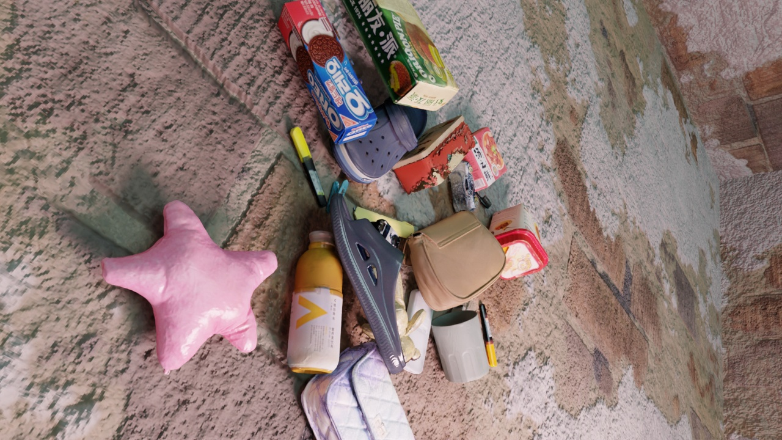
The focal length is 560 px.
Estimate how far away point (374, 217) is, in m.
0.924
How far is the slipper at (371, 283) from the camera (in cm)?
79.8
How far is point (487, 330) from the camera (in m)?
1.099
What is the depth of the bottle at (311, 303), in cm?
75.7
